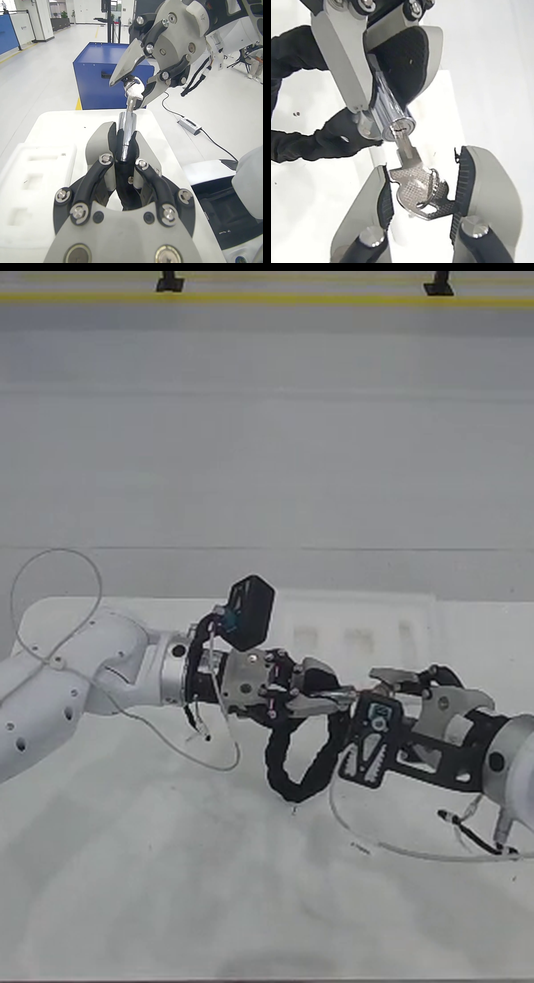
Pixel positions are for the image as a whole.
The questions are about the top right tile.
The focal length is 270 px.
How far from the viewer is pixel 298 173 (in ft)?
1.32

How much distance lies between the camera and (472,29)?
1.72 metres

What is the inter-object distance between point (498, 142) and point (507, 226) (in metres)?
1.72

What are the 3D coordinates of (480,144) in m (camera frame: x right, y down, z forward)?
(0.472, 0.084, 1.602)

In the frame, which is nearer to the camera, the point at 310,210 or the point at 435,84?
the point at 310,210

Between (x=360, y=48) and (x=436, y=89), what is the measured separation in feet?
1.34

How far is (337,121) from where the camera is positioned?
17.5 cm

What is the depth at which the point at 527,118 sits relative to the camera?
6.437ft

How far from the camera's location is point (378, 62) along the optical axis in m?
0.16

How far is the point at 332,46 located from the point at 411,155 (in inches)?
2.53

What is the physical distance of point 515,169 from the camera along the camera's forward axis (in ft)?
5.86

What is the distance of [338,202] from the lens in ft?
1.41

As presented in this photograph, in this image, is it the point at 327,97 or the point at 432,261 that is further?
the point at 432,261

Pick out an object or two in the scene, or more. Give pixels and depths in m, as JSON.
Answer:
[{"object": "key", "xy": [417, 189], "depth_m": 0.125}, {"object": "lock cylinder", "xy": [387, 110], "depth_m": 0.140}]

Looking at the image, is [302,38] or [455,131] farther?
[455,131]

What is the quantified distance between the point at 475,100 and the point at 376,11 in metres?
1.53

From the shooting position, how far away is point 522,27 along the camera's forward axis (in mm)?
2110

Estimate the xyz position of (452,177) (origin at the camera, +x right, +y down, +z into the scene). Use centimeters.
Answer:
(9.8, 9.6, 53.3)
